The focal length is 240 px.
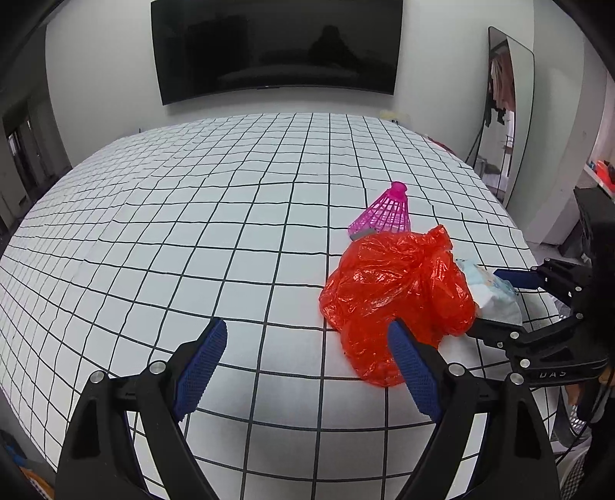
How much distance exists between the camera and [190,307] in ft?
0.61

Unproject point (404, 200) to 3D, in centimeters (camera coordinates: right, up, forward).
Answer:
(8.7, 5.2, 19.6)

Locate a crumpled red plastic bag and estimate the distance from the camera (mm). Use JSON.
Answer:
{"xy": [396, 284], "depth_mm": 138}

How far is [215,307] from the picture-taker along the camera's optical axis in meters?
0.19

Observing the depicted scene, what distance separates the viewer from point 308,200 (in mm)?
285

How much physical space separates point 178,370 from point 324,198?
0.839 ft

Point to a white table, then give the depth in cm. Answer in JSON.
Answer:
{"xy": [191, 215], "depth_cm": 26.9}

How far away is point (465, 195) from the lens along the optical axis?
12.44 inches

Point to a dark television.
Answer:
[277, 46]

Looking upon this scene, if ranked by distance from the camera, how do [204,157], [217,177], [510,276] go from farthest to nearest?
[204,157] > [217,177] > [510,276]

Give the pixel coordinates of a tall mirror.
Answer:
(507, 115)

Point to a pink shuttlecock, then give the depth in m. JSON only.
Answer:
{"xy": [388, 215], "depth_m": 0.205}

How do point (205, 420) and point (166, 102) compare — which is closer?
point (205, 420)

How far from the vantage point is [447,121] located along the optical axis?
3.637 ft

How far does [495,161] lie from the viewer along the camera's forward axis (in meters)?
1.08

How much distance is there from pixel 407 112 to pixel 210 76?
1181mm

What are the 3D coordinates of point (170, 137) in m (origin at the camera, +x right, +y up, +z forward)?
(-0.368, 0.319, 0.492)

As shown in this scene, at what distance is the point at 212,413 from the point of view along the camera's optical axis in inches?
5.12

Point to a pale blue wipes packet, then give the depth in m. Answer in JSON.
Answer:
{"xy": [496, 292], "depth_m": 0.131}

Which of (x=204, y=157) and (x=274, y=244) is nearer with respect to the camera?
(x=274, y=244)

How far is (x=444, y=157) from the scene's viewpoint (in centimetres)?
41.4

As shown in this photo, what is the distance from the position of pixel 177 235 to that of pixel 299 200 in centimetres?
15.5

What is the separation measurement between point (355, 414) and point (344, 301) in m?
0.08
